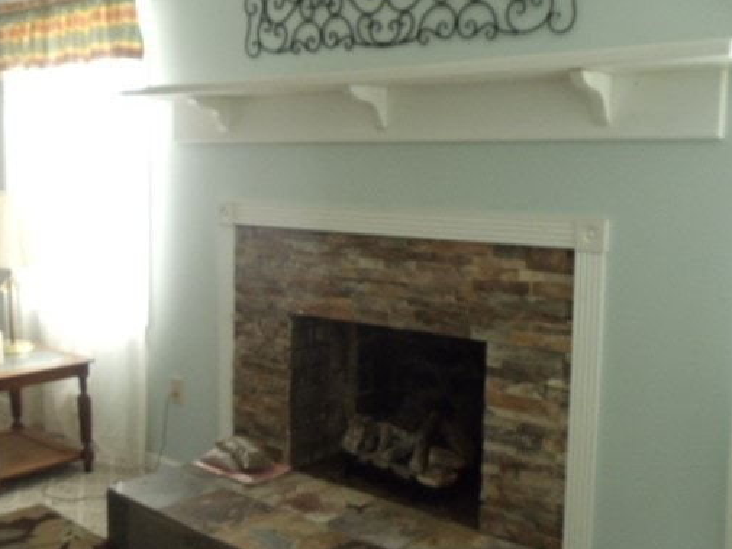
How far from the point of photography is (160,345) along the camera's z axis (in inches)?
141

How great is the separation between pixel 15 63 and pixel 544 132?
2610 millimetres

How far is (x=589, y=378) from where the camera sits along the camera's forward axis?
2.37 metres

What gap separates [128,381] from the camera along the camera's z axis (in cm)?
365

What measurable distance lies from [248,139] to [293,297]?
580 mm

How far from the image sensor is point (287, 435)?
3.15m

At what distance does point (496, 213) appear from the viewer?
2.51m

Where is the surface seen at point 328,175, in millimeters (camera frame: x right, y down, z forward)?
(-124, -323, 2924)

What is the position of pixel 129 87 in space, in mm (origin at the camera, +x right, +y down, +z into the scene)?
(-930, -736, 3492)

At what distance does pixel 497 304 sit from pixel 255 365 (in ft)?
3.50

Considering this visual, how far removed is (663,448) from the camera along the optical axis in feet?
7.49

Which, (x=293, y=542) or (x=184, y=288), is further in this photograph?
(x=184, y=288)

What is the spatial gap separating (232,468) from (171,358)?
0.74m

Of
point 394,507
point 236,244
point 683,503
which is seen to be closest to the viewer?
point 683,503

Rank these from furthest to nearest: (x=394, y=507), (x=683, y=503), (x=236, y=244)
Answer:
(x=236, y=244), (x=394, y=507), (x=683, y=503)

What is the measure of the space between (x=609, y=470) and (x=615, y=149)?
0.84 meters

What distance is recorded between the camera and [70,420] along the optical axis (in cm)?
392

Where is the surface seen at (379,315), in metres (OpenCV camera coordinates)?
(0.04, 0.13, 2.82)

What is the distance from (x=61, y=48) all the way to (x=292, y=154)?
1301mm

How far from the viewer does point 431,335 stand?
3093mm

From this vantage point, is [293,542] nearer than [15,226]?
Yes

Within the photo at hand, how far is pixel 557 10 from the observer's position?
7.71 ft

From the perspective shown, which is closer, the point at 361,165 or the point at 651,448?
the point at 651,448
